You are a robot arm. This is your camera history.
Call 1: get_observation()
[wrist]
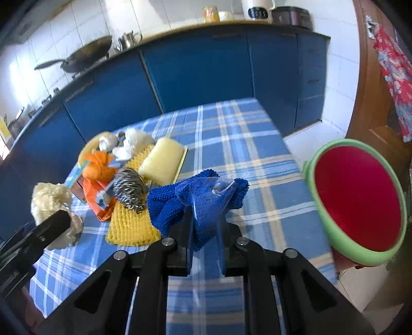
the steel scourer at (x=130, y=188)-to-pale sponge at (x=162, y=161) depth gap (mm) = 42
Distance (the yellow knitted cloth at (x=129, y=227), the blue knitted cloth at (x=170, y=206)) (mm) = 94
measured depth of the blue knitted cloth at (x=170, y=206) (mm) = 123
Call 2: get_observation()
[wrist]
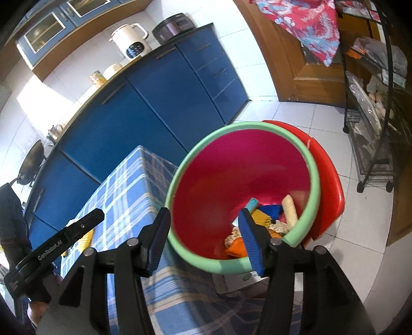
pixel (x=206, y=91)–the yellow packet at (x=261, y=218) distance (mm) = 904
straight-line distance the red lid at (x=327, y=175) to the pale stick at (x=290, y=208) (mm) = 158
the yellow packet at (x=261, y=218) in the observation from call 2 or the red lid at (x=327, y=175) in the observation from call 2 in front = red lid
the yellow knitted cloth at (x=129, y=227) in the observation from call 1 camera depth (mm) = 173
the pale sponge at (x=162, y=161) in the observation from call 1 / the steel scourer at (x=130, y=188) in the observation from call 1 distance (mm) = 64
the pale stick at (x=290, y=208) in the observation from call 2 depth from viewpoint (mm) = 329
